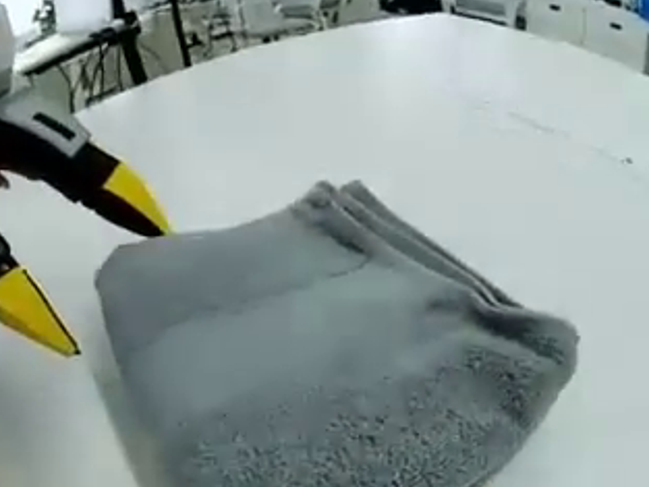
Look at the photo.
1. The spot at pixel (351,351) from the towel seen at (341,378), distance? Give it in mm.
15 mm.
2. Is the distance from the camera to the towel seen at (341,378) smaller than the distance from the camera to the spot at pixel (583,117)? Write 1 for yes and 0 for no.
1
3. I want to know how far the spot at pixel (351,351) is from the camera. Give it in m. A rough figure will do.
0.17 m.
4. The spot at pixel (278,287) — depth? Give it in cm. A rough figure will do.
20 cm.
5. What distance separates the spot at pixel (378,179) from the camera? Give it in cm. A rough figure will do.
35 cm.
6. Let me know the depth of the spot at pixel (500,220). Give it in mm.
304 mm.
